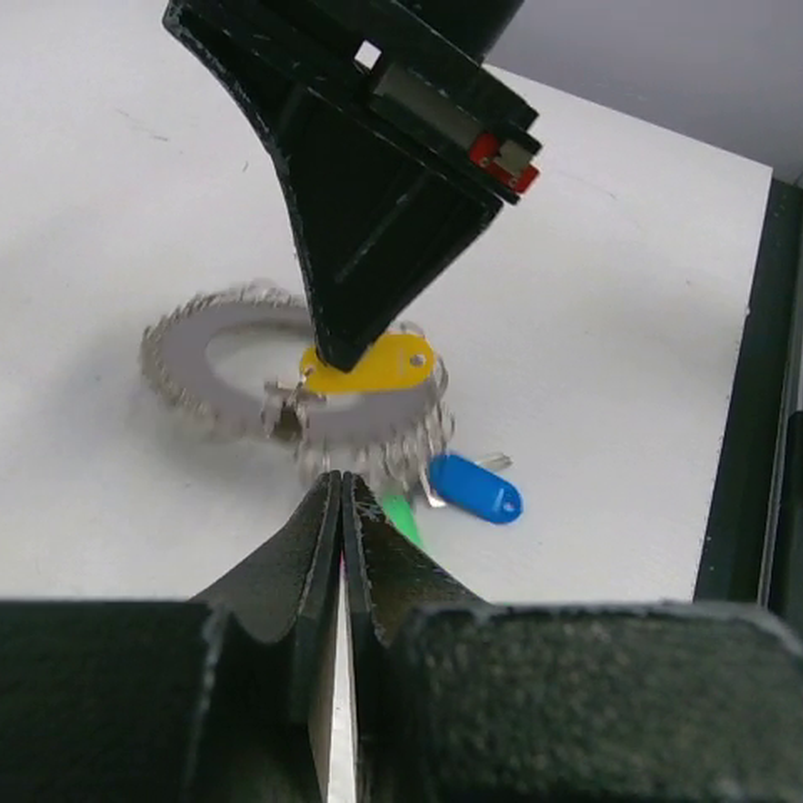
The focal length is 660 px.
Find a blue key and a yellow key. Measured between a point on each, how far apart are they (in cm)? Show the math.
Blue key: at (460, 480), depth: about 31.0 cm
Yellow key: at (400, 360), depth: about 23.9 cm
Gap across the image: about 6.2 cm
Depth gap = 31.0 - 23.9 = 7.1 cm
Distance = sqrt(gap across the image^2 + depth gap^2) = sqrt(6.2^2 + 7.1^2) = 9.4 cm
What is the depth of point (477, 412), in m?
0.35
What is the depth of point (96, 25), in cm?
57.0
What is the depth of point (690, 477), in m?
0.34
